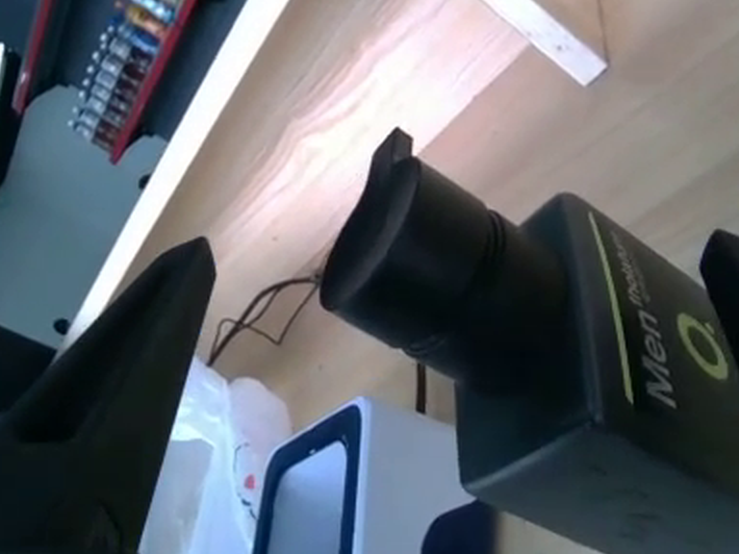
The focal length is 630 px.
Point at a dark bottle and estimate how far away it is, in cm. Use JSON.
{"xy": [612, 445], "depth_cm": 9.7}
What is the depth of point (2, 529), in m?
0.063
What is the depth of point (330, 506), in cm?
23.3
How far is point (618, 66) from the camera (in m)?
0.336
